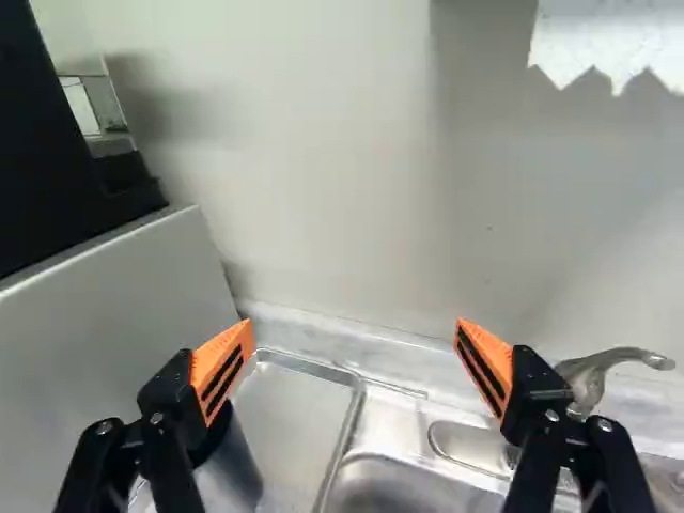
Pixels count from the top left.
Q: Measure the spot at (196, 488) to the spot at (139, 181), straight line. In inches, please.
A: ~14.0 in
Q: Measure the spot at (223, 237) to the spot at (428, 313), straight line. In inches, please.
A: ~15.0 in
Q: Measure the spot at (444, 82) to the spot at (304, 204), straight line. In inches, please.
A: ~8.9 in
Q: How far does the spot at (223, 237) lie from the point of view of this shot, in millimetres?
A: Estimated at 463 mm.
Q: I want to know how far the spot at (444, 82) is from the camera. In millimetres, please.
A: That's 258 mm.
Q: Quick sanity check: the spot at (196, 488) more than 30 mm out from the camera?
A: yes
